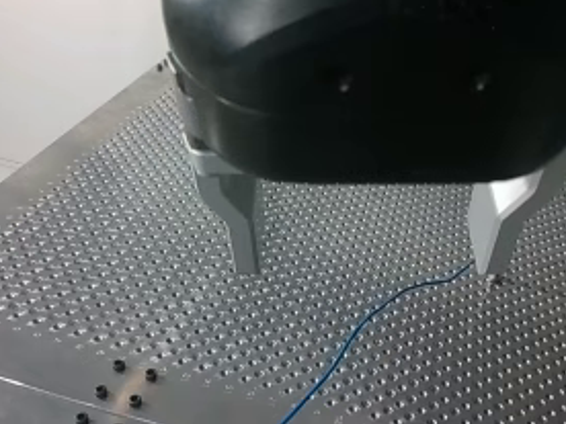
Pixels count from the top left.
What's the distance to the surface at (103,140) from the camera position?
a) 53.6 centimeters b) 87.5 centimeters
b
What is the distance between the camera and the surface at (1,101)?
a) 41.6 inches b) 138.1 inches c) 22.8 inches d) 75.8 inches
d
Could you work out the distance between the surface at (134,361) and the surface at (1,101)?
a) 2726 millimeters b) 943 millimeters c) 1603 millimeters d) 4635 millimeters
c
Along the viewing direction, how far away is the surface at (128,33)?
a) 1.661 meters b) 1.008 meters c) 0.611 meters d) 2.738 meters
a
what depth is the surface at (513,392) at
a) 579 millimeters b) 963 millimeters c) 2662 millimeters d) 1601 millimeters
a
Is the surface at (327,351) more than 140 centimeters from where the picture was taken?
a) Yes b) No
b
